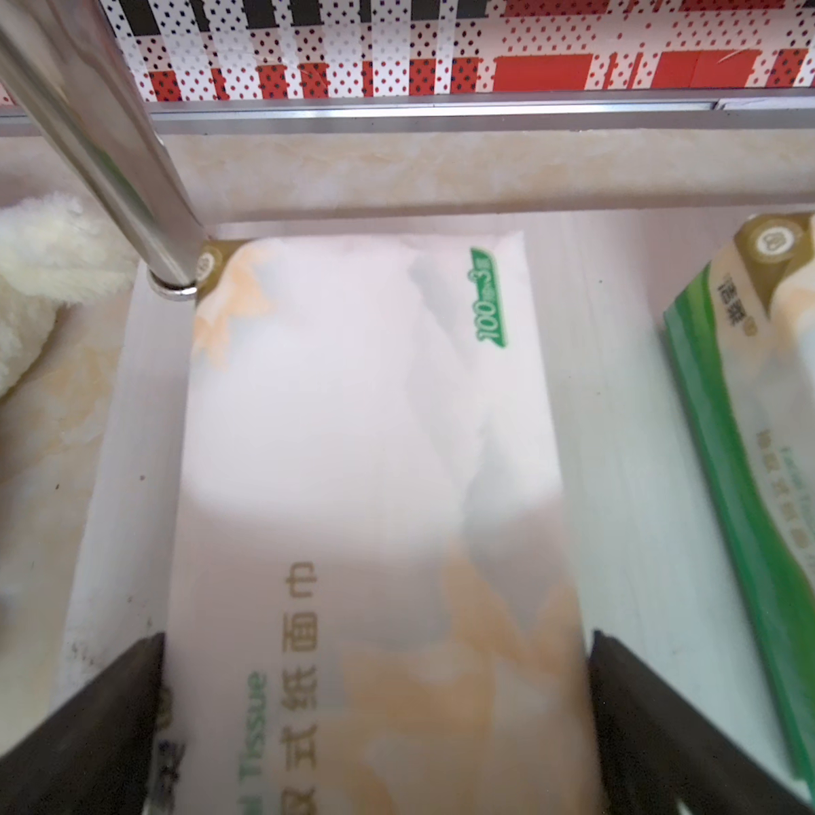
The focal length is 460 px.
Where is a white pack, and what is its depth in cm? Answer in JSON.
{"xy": [362, 423], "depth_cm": 9.9}
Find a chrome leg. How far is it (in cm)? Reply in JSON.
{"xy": [97, 140], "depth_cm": 12.4}
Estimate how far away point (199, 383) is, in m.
0.107
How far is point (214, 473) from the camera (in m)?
0.097
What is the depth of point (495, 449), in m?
0.097
